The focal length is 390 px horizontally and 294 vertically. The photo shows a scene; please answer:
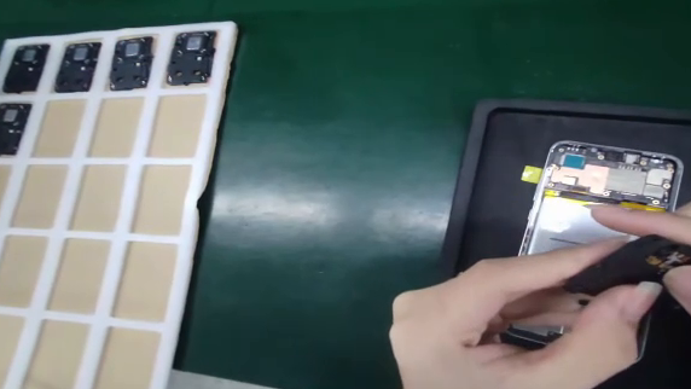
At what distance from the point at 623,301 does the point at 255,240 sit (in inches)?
9.43

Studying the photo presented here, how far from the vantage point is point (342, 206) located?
288 millimetres

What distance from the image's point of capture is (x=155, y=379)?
0.292 metres

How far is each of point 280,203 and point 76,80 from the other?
0.266 metres

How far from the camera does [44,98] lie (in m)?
0.386

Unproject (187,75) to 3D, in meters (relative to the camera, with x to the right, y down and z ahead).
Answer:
(-0.137, -0.138, 0.346)

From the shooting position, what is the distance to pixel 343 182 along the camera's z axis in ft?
0.958

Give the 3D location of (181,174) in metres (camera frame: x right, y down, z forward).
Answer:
(-0.130, -0.022, 0.325)

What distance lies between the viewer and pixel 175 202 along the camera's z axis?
0.321 meters

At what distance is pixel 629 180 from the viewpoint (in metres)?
0.224

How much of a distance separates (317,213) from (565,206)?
168 millimetres

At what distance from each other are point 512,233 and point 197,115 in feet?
0.897

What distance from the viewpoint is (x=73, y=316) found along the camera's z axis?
32.8 centimetres

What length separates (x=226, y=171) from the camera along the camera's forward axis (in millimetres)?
329

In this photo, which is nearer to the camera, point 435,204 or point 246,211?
point 435,204

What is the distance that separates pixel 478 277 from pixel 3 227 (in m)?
0.414

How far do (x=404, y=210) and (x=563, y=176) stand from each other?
0.108 metres

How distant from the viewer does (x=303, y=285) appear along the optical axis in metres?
0.285

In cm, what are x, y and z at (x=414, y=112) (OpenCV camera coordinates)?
(5.3, -8.2, 28.7)
